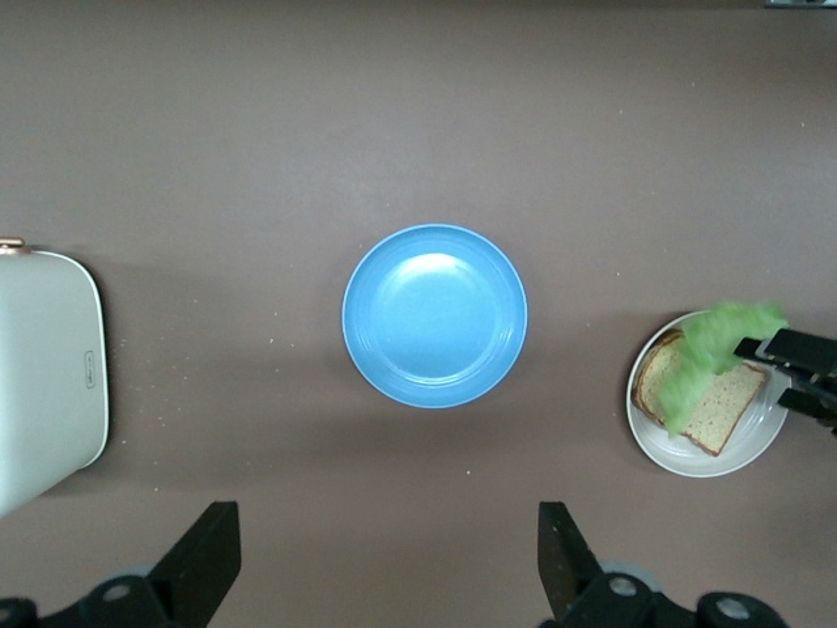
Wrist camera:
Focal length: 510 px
Suppose the toaster gets nudged to the left in the picture; would it end up more centred? -> no
If someone wants to set a spoon beside the toaster on the side opposite the gripper, which side, left or right, in the camera's view should they use? -> left
